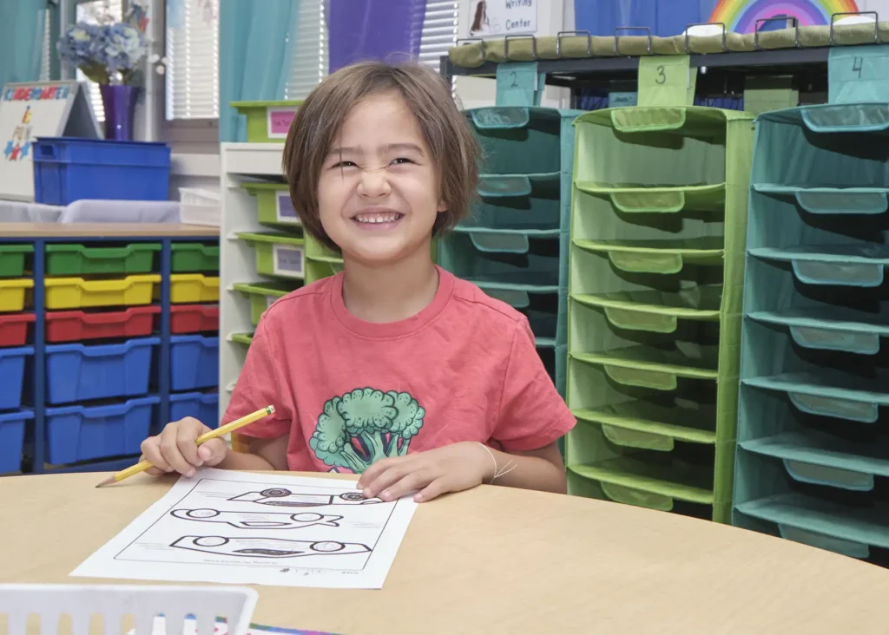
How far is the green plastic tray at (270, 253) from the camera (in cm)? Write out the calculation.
Endpoints: (236, 236), (304, 243)
Real size ~ 16.9 cm
Size in pixels = sqrt((304 - 236)**2 + (243 - 236)**2) = 68 px
Focal length ~ 1020 px
Depth = focal length * real size / size in pixels = 1020 * 16.9 / 68 = 253.5 cm
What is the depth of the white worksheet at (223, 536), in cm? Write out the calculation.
Endpoints: (100, 546), (394, 557)
Real size ~ 20.8 cm
Size in pixels = sqrt((394 - 100)**2 + (557 - 546)**2) = 294 px
Depth = focal length * real size / size in pixels = 1020 * 20.8 / 294 = 72.2 cm
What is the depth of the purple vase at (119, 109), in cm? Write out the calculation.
Endpoints: (119, 84), (119, 140)
Real size ~ 21.0 cm
Size in pixels = 140 - 84 = 56 px
Depth = focal length * real size / size in pixels = 1020 * 21.0 / 56 = 382.5 cm
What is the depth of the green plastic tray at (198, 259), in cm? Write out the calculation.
Endpoints: (171, 257), (219, 257)
Real size ~ 13.0 cm
Size in pixels = 219 - 171 = 48 px
Depth = focal length * real size / size in pixels = 1020 * 13.0 / 48 = 276.2 cm
